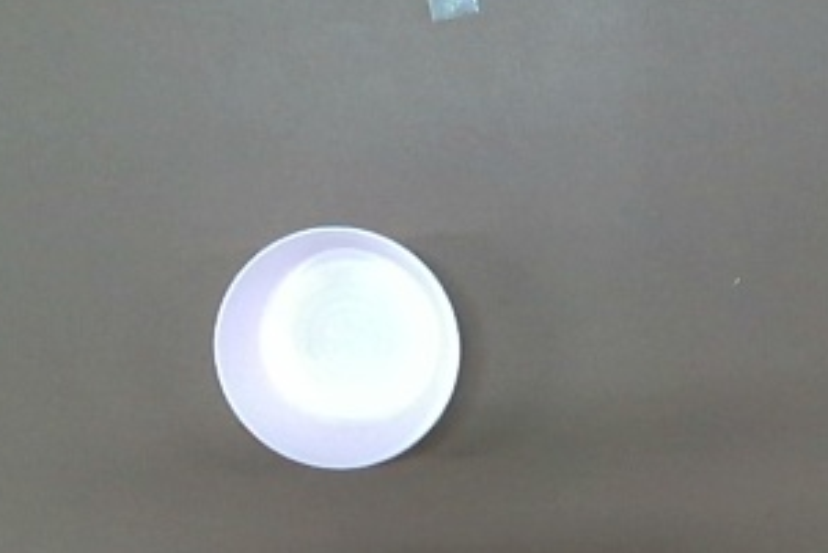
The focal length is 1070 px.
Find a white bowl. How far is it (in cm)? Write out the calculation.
Location: (336, 345)
Opposite edges: (215, 346), (458, 346)
Size in the image = 458 − 215 = 243 px
Physical size ≈ 12.3 cm
Depth = focal length × physical size ÷ size in the image = 1070 × 12.3 ÷ 243 = 54.2 cm
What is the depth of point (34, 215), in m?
0.551
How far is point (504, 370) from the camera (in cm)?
56.7
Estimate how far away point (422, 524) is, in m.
0.582
